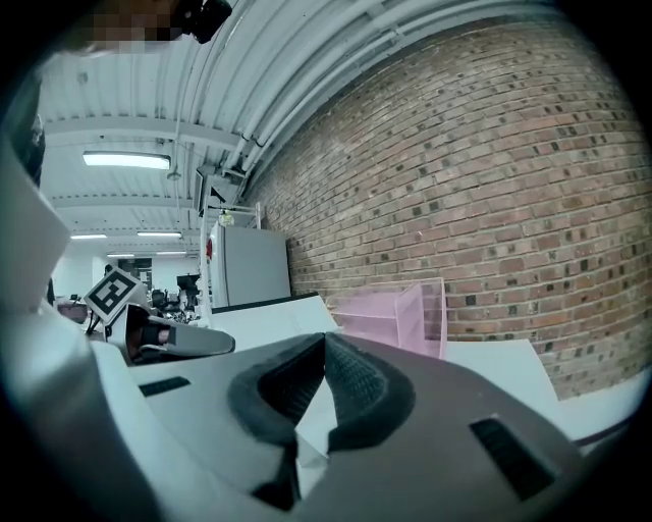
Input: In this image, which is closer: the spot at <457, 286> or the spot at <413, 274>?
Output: The spot at <457, 286>
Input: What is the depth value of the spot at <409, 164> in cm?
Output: 61.0 centimeters
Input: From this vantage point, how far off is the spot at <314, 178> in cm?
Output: 107.5 centimeters
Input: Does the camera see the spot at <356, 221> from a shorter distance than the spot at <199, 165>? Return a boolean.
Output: True
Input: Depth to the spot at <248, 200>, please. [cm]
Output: 217.0 centimeters
